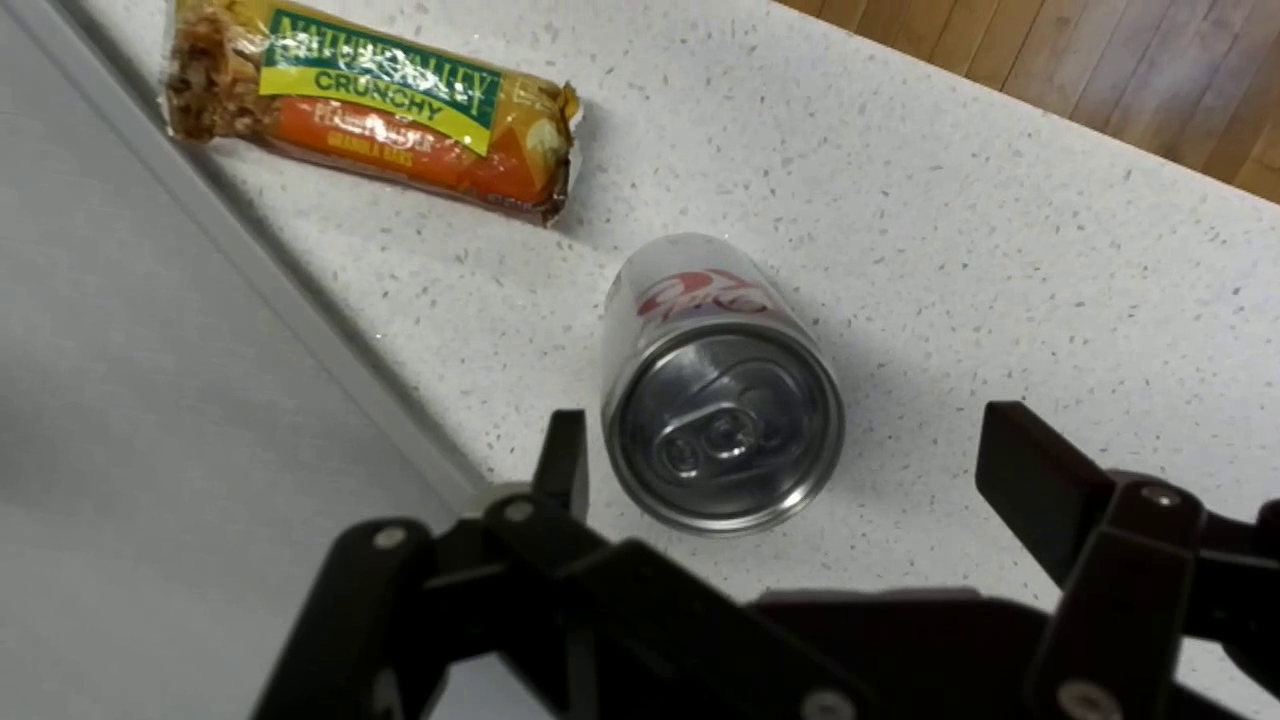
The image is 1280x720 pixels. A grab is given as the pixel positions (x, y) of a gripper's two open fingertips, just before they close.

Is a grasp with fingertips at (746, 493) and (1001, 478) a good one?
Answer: No

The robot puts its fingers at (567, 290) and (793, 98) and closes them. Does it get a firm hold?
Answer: No

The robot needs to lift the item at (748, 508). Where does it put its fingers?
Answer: [[571, 432], [848, 333]]

